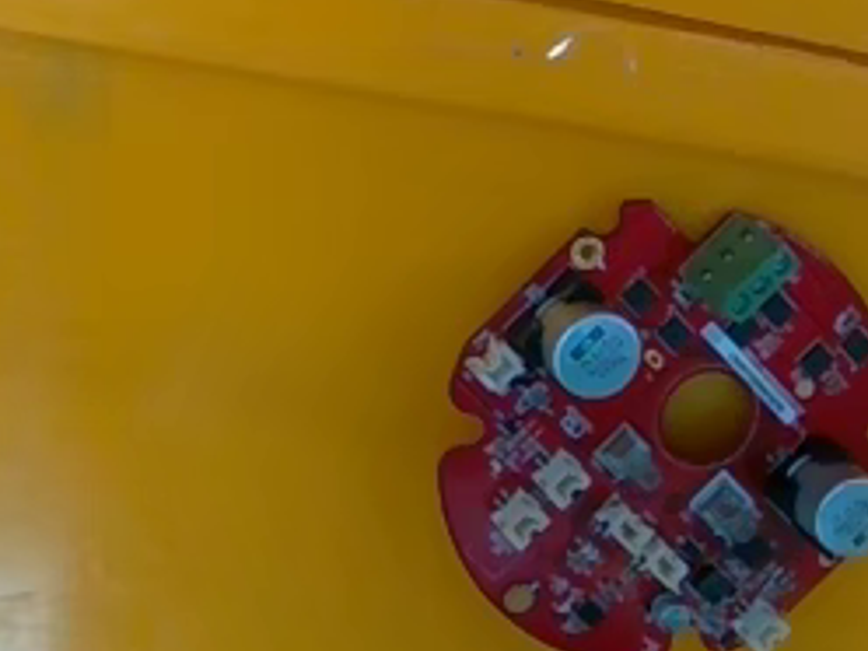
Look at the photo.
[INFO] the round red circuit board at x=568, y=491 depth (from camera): 26 cm
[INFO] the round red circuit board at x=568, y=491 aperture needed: 9 cm
